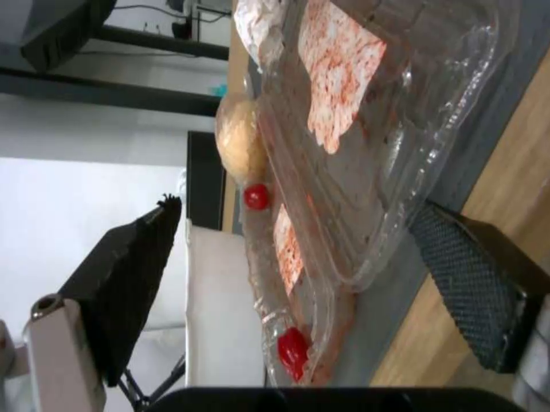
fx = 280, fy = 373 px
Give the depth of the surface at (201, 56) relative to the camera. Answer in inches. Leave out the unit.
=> 56
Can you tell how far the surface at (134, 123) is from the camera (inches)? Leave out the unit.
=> 35
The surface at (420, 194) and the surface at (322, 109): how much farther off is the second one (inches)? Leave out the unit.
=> 2
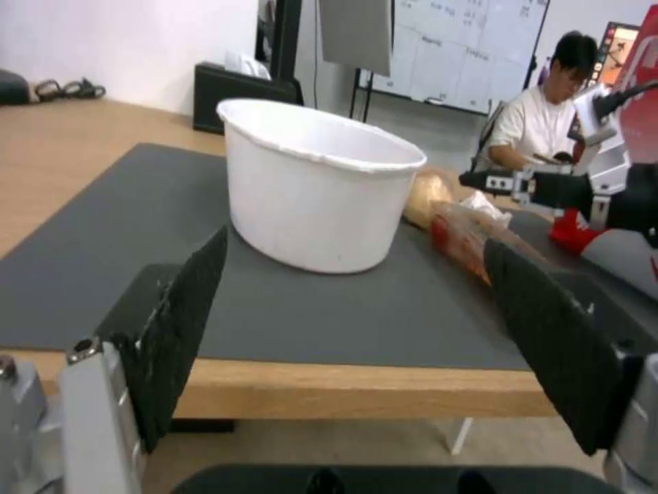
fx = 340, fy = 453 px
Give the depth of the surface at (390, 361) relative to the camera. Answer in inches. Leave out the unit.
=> 10
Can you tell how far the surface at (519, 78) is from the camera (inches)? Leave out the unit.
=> 122
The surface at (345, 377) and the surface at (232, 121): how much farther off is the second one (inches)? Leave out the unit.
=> 2
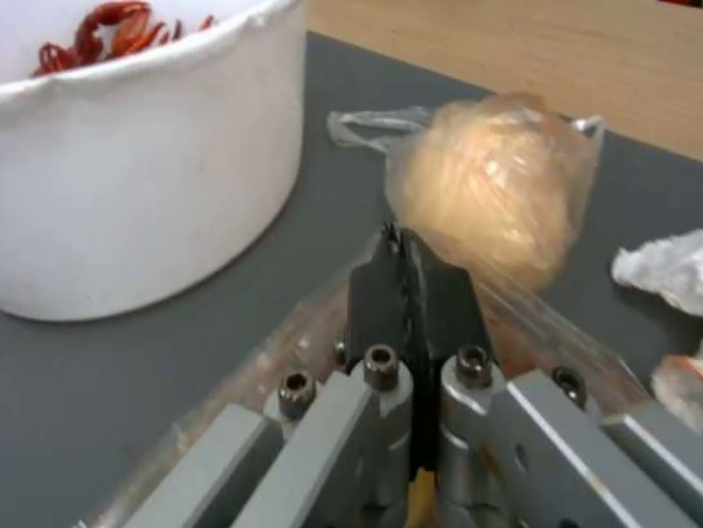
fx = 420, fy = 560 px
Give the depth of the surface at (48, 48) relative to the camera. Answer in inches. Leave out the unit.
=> 11
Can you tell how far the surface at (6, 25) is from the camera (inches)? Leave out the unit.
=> 11
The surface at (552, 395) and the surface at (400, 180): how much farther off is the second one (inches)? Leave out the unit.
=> 5
